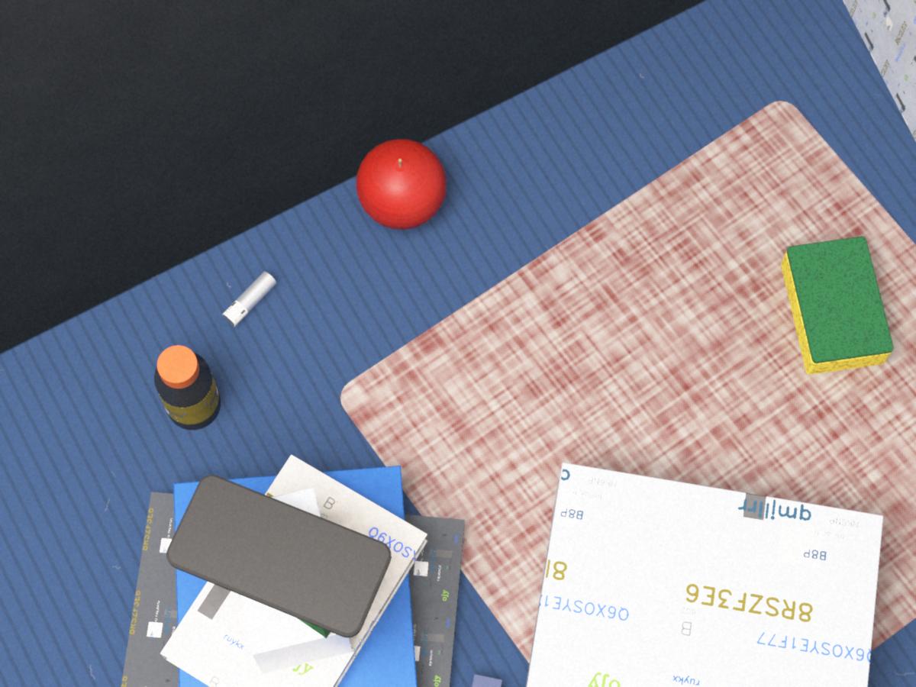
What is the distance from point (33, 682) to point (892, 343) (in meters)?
0.717

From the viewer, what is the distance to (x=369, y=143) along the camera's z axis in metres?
1.898

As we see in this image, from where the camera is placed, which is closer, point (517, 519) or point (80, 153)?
point (517, 519)

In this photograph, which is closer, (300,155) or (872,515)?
(872,515)

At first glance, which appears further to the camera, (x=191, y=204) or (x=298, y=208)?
(x=191, y=204)

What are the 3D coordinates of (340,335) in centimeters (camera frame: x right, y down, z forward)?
(-9.5, -0.7, 147.3)

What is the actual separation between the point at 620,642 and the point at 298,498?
0.253m

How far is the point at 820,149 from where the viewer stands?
1.533 m

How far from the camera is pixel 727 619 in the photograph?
130.8 centimetres

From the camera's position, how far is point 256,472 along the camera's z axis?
4.699ft

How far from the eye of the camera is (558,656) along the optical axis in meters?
1.298

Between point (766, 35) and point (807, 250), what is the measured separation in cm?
22.1

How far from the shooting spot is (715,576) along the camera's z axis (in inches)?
51.94

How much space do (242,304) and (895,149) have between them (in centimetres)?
56.5

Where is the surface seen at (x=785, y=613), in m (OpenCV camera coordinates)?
(0.236, 0.195, 1.310)

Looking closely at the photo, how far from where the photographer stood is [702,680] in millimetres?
1293

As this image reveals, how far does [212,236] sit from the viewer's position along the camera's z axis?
6.219 feet
